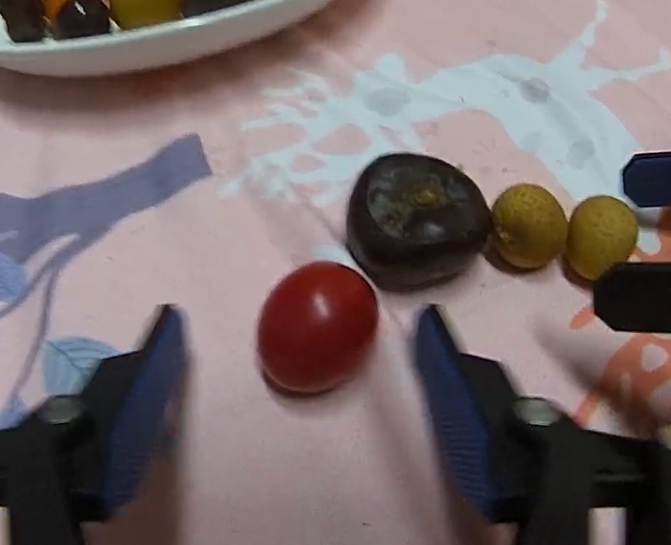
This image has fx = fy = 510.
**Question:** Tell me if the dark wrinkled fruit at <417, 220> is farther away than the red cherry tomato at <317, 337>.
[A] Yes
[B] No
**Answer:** [A]

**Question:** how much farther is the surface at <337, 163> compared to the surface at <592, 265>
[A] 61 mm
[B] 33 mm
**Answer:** [B]

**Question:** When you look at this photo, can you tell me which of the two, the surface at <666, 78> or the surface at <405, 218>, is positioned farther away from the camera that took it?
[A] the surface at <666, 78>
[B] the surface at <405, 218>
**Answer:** [A]

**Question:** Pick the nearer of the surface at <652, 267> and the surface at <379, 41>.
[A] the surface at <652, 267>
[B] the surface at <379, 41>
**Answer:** [A]

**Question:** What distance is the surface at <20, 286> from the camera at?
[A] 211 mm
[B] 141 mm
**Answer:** [B]

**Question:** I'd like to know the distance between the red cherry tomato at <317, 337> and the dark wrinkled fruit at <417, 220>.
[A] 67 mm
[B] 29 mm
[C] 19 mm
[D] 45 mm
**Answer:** [D]

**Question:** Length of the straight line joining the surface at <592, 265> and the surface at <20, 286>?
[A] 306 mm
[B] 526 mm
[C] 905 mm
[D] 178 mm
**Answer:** [D]

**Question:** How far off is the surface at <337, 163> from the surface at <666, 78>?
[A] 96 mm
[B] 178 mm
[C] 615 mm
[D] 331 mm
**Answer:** [B]

